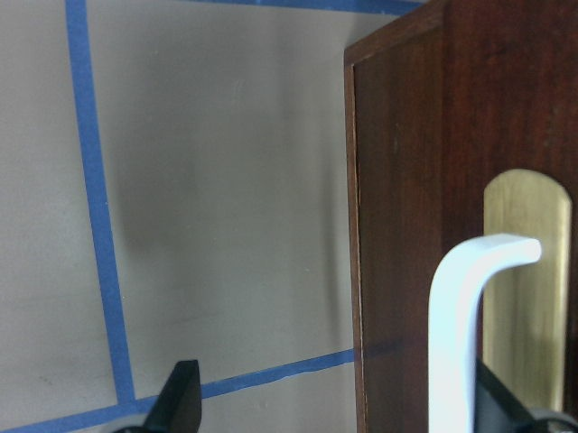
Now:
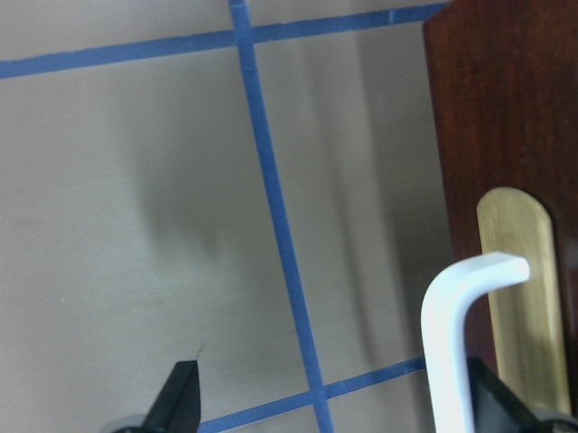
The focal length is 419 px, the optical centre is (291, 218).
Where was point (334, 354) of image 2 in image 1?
[152, 365]
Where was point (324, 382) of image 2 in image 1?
[137, 396]
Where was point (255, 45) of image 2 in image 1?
[88, 1]
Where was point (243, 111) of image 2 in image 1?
[63, 72]
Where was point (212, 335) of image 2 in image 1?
out of view
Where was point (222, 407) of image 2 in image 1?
[2, 419]
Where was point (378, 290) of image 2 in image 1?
[213, 297]
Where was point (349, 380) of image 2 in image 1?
hidden
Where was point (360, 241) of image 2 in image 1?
[197, 240]
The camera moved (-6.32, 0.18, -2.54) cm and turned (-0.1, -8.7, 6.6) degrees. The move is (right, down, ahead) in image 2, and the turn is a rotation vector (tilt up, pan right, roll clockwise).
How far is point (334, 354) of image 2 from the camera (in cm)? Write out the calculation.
Match in image 1: (152, 365)
Lens distortion: small
With the camera's turn undone = (152, 365) rotated by (0.1, 8.7, -6.6) degrees = (237, 370)
Parallax in x = 237 - 334 = -97 px
Pixels from centre = 237 - 291 = -54 px
Depth = (focal length · move right - pixels from centre · move ahead) / parallax = (419 · (-6.32) - (-54) · (-2.54)) / (-97) = (-2648.08 - 137.16) / (-97) = -2785.24 / (-97) = 28.7 cm
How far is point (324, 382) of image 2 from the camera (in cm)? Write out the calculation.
Match in image 1: (137, 396)
Lens distortion: small
With the camera's turn undone = (137, 396) rotated by (0.1, 8.7, -6.6) degrees = (226, 401)
Parallax in x = 226 - 324 = -98 px
Pixels from centre = 226 - 291 = -65 px
Depth = (focal length · move right - pixels from centre · move ahead) / parallax = (419 · (-6.32) - (-65) · (-2.54)) / (-98) = (-2648.08 - 165.1) / (-98) = -2813.18 / (-98) = 28.7 cm
